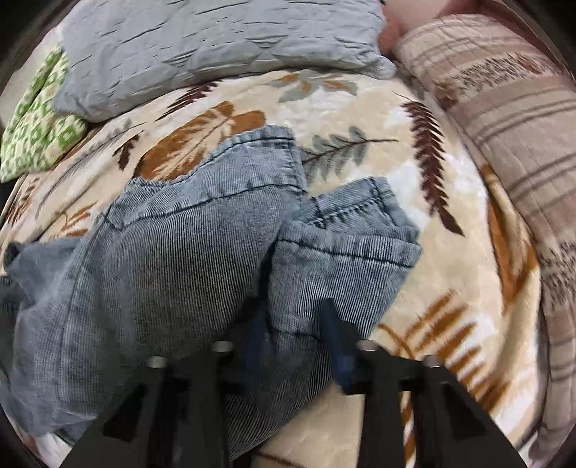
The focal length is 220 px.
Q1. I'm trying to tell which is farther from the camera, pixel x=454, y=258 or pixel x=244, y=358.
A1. Pixel x=454, y=258

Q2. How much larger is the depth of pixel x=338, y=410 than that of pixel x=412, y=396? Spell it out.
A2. Three centimetres

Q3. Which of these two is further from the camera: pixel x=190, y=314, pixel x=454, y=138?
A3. Pixel x=454, y=138

